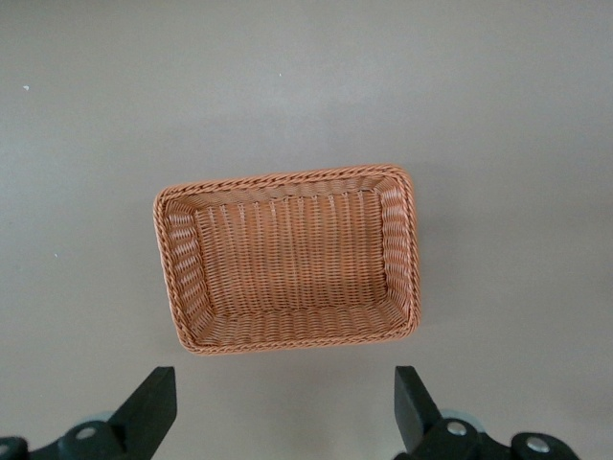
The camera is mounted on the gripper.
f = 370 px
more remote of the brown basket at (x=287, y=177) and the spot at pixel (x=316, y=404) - the spot at pixel (x=316, y=404)
